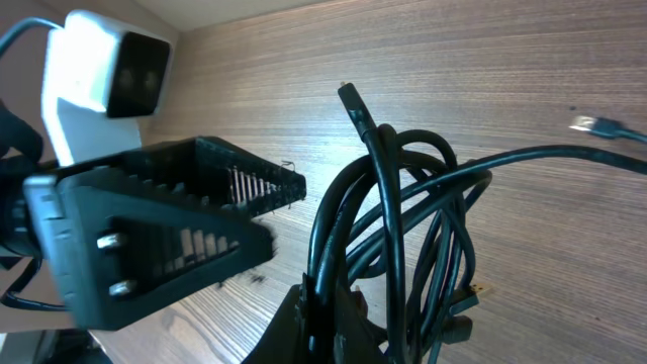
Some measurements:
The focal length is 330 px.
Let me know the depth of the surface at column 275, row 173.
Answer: 8.4 in
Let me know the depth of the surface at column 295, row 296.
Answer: 3.3 in
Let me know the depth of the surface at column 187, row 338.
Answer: 22.7 in
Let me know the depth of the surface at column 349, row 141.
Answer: 18.5 in
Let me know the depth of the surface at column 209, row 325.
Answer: 21.7 in
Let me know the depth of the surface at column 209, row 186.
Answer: 8.7 in
